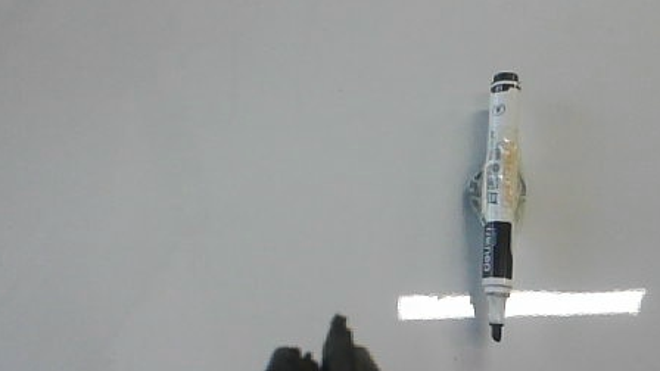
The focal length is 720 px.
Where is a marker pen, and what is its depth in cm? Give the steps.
Pixel: (501, 193)
Edge pixels: (500, 72), (500, 339)
Span in the image = 339 − 72 = 267 px
Real span ≈ 13.5 cm
Depth = focal length × real span ÷ span in the image = 720 × 13.5 ÷ 267 = 36.4 cm
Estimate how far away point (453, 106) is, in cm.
39.1
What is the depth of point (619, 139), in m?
0.385
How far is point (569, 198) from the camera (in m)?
0.380
